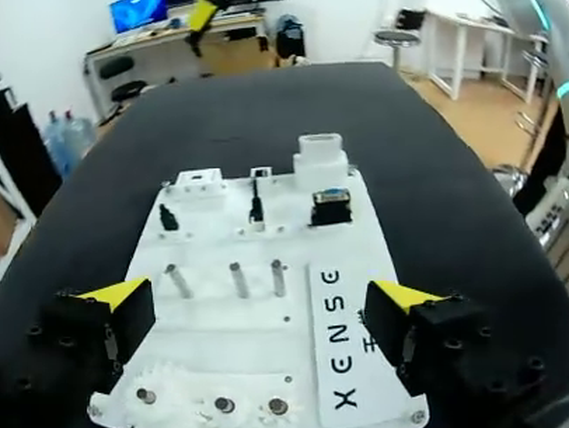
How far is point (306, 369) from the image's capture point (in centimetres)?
19.3

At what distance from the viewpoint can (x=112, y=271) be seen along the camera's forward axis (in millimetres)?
275

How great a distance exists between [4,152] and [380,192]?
5.739ft

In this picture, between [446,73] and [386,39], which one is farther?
[446,73]

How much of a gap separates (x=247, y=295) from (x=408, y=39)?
7.467 feet

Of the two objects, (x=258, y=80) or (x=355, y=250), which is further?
(x=258, y=80)

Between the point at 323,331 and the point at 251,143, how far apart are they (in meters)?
0.313

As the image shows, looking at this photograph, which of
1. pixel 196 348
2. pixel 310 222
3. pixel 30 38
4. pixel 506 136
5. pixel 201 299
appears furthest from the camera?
pixel 506 136

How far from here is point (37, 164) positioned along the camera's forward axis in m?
1.273

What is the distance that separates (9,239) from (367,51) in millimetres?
3369

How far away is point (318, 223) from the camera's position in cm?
28.3

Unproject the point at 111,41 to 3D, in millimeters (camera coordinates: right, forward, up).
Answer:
(-1746, 2236, 1712)

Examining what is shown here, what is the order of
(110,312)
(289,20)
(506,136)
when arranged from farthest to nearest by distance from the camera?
(289,20), (506,136), (110,312)

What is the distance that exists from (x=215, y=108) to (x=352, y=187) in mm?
364

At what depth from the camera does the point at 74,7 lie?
5.264 feet

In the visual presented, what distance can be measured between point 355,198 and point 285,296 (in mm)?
145

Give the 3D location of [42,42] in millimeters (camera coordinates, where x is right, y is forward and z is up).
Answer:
(-1834, 1388, 1244)

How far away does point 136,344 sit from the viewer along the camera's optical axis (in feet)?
0.291

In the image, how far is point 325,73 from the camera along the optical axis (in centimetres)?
68.2

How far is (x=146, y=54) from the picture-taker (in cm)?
243.8

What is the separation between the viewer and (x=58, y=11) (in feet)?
4.707

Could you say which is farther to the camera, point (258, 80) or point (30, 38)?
point (30, 38)

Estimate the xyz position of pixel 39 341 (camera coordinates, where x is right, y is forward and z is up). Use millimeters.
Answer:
(-64, 54, -38)
